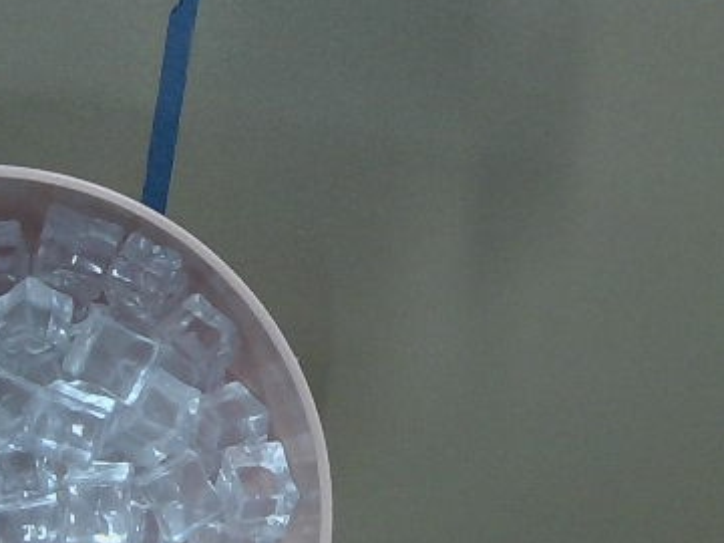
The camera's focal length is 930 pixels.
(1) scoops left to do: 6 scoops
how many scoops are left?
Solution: 6 scoops
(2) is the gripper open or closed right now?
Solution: I can't tell, since no gripper fingers are visible in the photo.
(3) What's the depth to the pinkish bowl located at (286, 369)? Tell me briefly.
Solution: Approximately 0.273 m.
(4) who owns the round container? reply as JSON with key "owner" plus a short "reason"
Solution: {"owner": null, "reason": "can't tell ownership from the photo"}
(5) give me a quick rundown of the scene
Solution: A round pinkish container full of clear cubes sits at the lower left, cut off by the frame. A strip of blue tape runs up from its rim on a plain greenish-grey surface. The right side of the view is empty apart from some soft shadows.
